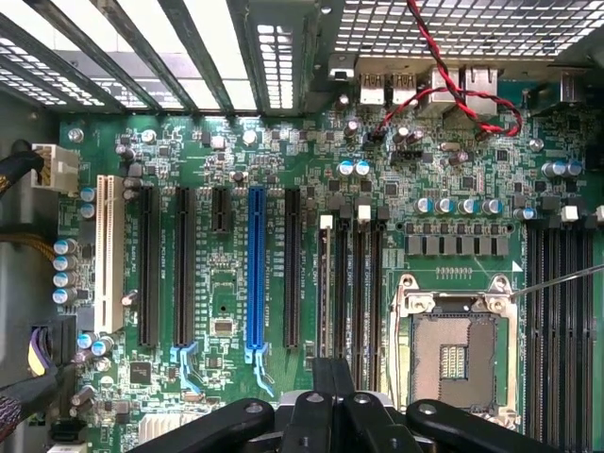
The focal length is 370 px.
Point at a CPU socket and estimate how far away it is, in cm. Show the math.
Location: (453, 354)
Opposite edges: (411, 361), (493, 363)
Span in the image = √((493 - 411)² + (363 - 361)²) = 82 px
Physical span ≈ 4.9 cm
Depth = focal length · physical span / span in the image = 370 · 4.9 / 82 = 22.1 cm
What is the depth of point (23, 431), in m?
0.201
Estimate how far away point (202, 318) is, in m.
0.216
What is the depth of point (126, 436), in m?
0.214
